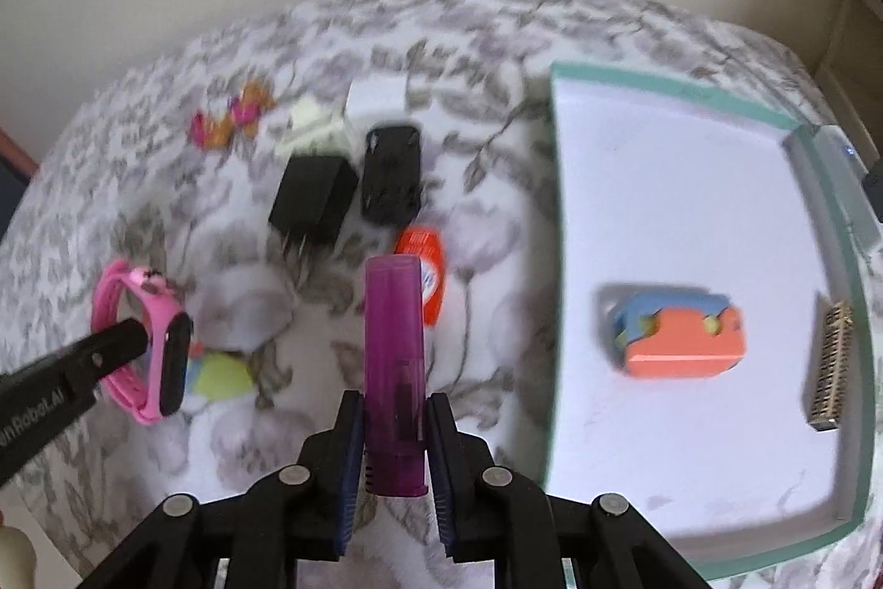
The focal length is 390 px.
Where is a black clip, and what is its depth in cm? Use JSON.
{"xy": [393, 174], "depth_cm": 20.9}
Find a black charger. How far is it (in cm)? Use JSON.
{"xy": [315, 202], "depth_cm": 21.2}
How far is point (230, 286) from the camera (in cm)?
18.5
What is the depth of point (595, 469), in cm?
14.7
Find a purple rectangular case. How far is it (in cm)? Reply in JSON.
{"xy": [393, 349], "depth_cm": 12.1}
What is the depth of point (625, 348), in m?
0.147
